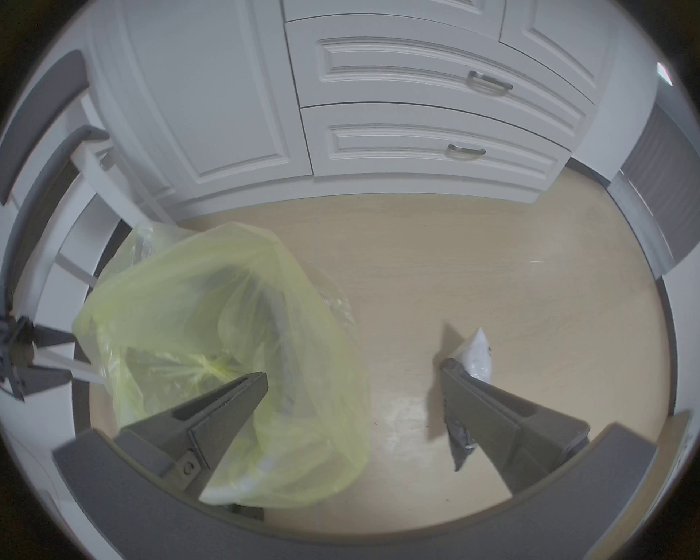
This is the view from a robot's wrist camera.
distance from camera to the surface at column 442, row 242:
451 mm.
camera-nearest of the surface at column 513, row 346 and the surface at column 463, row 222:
The surface at column 513, row 346.
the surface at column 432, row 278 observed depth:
409 mm.
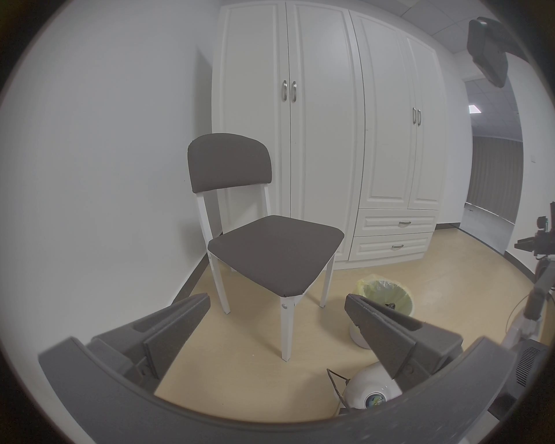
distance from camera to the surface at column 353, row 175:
738 mm.
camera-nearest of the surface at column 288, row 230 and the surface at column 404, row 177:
The surface at column 288, row 230.
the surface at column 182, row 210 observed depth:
767 mm.
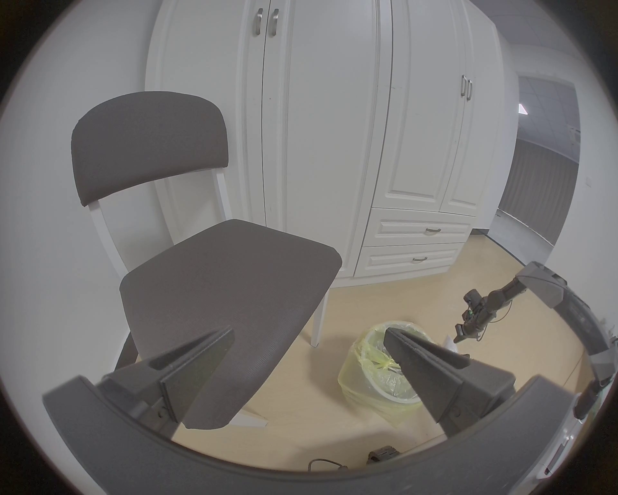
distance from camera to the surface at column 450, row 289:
856 mm.
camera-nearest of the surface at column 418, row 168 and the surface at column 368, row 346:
The surface at column 368, row 346.
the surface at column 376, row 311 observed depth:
743 mm.
